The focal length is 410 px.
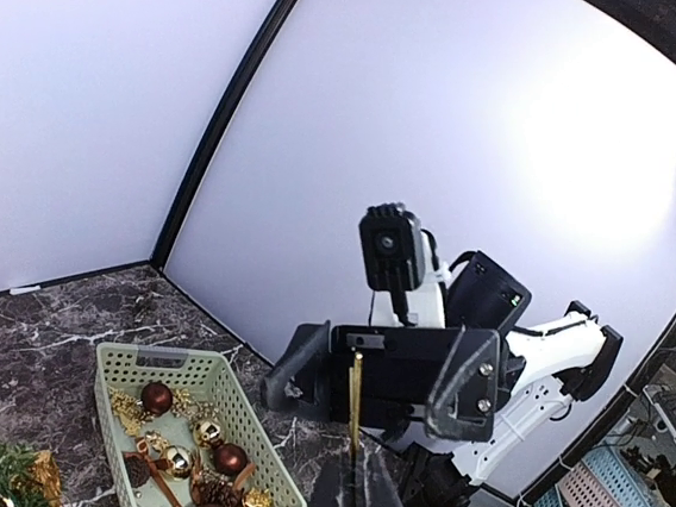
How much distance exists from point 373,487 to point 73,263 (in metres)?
0.816

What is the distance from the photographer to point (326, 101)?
77.1 centimetres

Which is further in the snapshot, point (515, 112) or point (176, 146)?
point (176, 146)

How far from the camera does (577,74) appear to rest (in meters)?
0.601

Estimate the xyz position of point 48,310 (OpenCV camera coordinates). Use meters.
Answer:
(-0.491, 0.095, 0.568)

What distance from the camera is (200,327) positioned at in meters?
0.782

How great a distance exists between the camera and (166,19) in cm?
56.6

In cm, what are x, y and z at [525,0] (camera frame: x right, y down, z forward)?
(34.9, -47.4, 60.9)

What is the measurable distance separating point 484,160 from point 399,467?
59.3 centimetres

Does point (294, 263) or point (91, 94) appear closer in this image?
point (91, 94)

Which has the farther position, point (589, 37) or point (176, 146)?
point (176, 146)

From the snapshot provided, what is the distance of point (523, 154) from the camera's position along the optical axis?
0.660m

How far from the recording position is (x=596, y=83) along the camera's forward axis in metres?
0.591

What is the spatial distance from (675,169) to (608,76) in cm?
21.1

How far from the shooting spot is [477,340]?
0.213m

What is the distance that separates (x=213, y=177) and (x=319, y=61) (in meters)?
0.347

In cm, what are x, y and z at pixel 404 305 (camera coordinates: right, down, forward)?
(4.3, 3.4, 26.2)

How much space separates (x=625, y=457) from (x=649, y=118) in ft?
2.131

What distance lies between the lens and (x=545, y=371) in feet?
1.283

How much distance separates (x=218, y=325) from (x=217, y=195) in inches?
11.29

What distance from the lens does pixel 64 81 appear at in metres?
0.474

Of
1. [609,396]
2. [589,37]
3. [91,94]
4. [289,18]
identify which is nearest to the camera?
[91,94]

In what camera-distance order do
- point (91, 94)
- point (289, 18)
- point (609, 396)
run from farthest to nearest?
point (289, 18) > point (609, 396) > point (91, 94)
